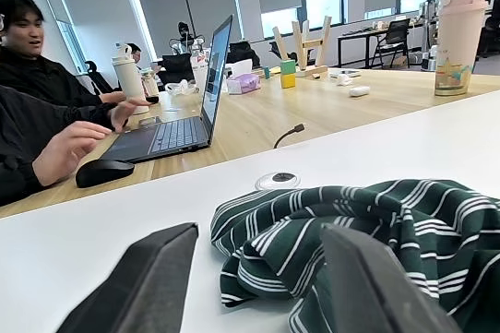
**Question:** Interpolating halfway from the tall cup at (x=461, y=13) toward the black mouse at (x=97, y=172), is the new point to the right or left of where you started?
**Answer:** left

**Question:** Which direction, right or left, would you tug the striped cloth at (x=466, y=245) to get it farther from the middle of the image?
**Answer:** right

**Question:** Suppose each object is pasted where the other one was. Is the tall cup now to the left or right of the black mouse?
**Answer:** left

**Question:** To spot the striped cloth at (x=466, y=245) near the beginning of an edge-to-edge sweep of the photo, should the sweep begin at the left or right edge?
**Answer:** right

